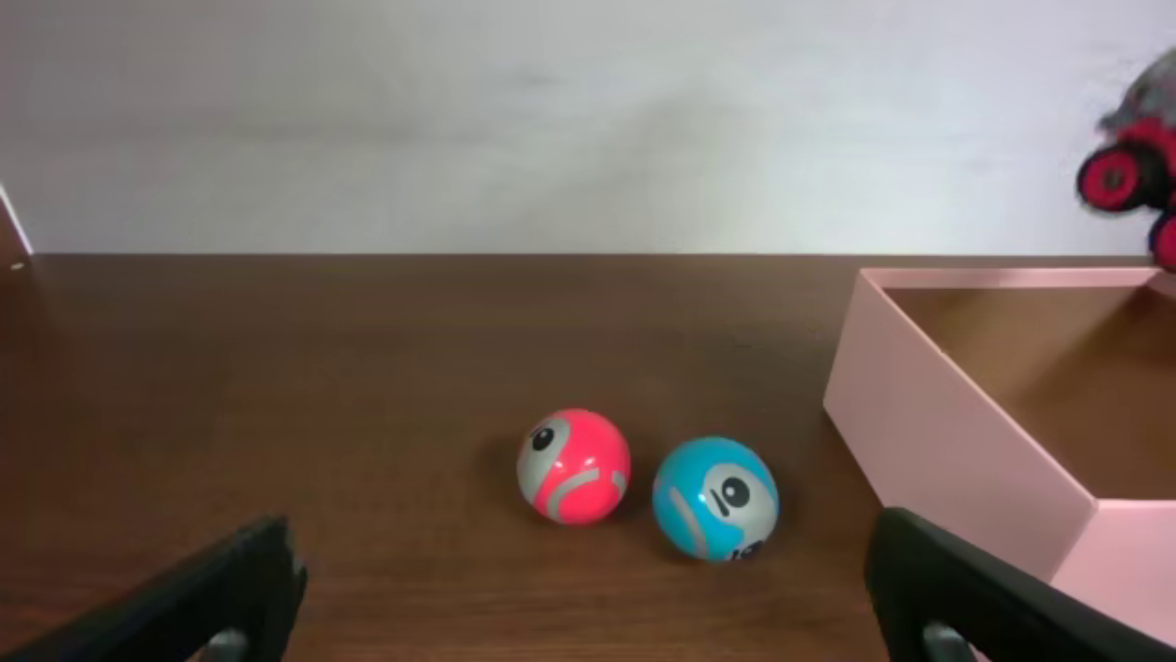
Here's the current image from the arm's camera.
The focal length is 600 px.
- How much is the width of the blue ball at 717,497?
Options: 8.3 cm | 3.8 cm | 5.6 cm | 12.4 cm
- 5.6 cm
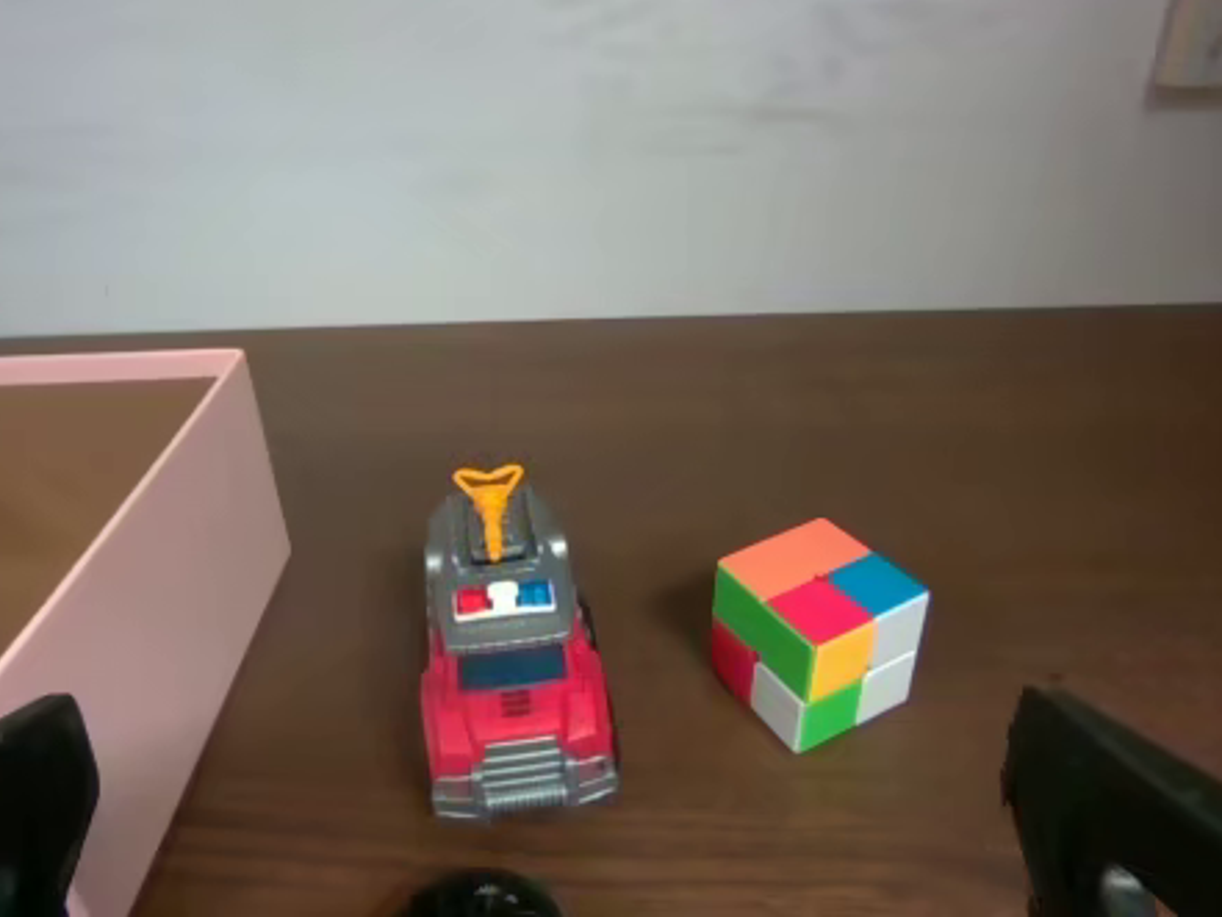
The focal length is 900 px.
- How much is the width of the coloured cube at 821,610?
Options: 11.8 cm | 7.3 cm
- 7.3 cm
